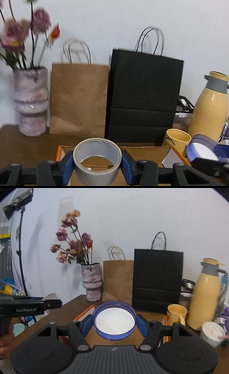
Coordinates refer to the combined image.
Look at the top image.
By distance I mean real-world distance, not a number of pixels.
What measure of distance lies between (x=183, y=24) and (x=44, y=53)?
23.10 inches

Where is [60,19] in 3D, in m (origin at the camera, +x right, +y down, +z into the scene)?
(-0.193, -0.277, 0.548)

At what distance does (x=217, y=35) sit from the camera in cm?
67.7

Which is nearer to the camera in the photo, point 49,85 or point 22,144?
point 22,144

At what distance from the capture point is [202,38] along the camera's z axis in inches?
26.23

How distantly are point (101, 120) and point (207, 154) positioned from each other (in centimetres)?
44.2

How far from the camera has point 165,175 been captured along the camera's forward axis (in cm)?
9.3

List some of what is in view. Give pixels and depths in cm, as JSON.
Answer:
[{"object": "box", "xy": [145, 153], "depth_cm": 44.9}, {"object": "counter", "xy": [28, 150], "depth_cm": 44.6}]

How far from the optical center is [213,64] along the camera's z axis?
0.710 meters

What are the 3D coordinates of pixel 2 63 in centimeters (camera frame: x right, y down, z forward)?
(-44.0, -13.3, 54.5)

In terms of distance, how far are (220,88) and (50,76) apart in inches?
24.20

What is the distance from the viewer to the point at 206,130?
510 millimetres

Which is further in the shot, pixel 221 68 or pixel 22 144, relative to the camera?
pixel 221 68

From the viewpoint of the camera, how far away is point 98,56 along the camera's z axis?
0.609 meters

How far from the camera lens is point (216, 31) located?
0.670 metres

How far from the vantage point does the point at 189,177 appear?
3.26 inches

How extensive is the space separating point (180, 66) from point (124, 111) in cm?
25.9

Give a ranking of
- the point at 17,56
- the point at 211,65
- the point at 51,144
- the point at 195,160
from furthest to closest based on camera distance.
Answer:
the point at 211,65, the point at 51,144, the point at 17,56, the point at 195,160
